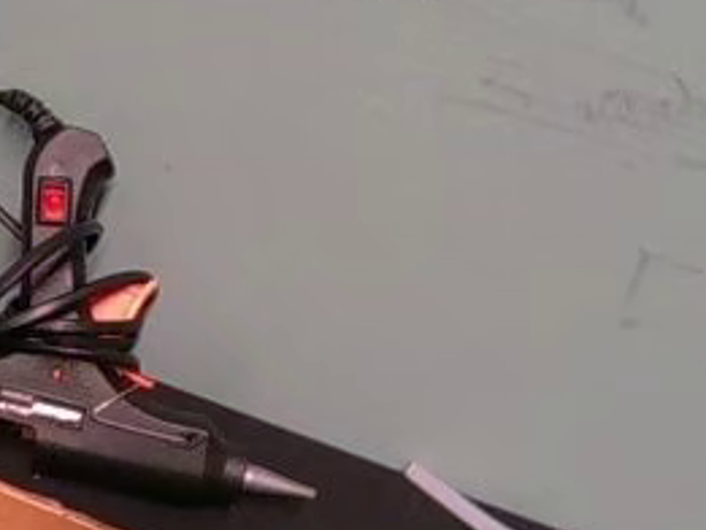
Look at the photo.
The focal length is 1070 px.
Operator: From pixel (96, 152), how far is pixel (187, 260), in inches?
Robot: 2.1 in
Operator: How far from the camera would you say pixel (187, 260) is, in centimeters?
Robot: 36.8 cm
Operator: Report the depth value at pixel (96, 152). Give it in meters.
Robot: 0.335 m
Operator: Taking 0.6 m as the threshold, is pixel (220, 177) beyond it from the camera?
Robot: no
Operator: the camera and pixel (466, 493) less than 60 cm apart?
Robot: yes
